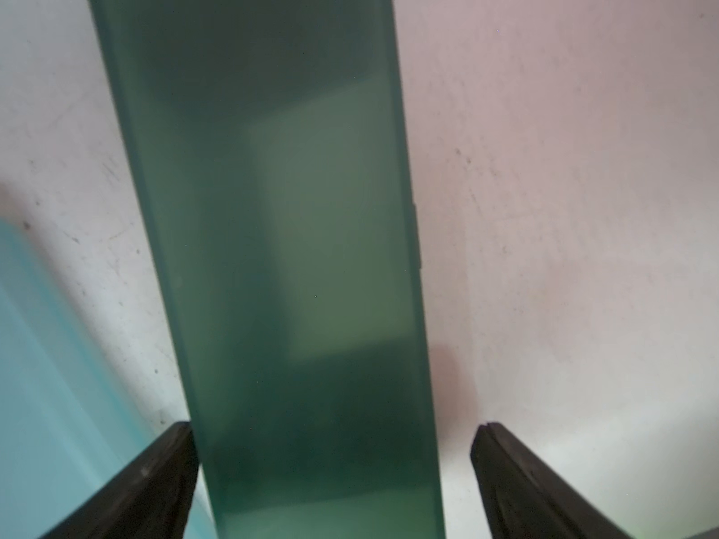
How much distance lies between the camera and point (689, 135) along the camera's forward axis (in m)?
0.10

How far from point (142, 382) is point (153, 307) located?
28mm

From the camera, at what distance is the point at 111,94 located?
0.305 feet

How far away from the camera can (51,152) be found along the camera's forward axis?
0.313 feet

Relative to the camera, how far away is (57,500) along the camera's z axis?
0.376ft

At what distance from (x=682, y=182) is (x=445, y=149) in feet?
0.26

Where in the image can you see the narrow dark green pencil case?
(281, 232)

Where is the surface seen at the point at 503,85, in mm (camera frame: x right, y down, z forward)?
(46, -55, 98)

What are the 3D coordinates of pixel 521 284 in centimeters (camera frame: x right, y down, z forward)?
(5.7, 0.5, 10.9)

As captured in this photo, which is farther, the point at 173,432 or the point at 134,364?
the point at 134,364

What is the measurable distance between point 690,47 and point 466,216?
82 mm

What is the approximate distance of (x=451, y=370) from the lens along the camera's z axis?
0.373 feet

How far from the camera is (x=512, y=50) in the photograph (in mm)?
96

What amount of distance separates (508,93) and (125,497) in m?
0.14

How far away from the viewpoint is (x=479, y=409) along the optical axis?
0.12m

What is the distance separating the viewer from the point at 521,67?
0.10m

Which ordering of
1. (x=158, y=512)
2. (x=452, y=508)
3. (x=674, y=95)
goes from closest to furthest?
(x=158, y=512) → (x=674, y=95) → (x=452, y=508)

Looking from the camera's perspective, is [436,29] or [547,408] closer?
[436,29]
